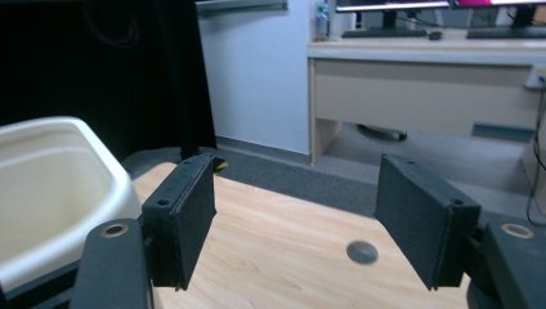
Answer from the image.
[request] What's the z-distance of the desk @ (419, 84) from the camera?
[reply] Estimated at 125.7 cm.
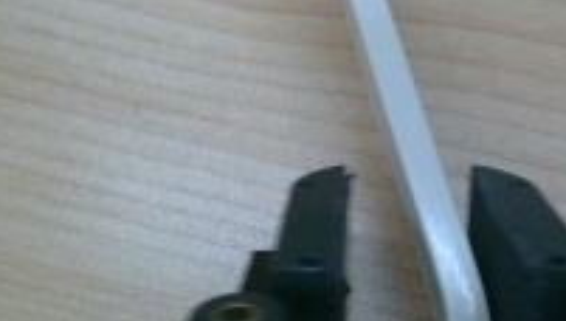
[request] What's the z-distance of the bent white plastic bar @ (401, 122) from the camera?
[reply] Estimated at 8.7 cm.
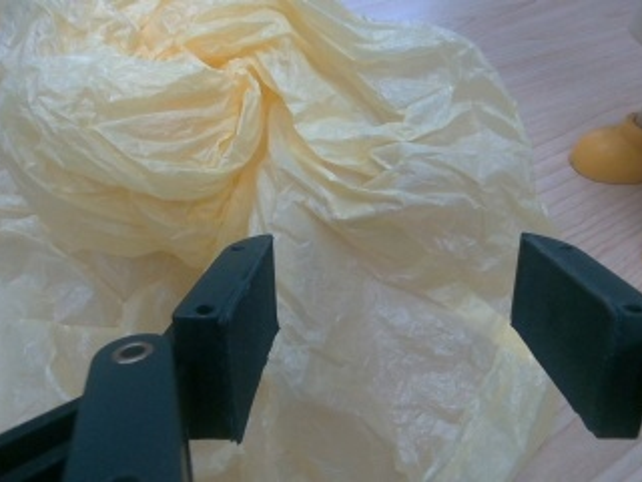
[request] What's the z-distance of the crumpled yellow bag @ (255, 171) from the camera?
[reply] Estimated at 14.9 cm.
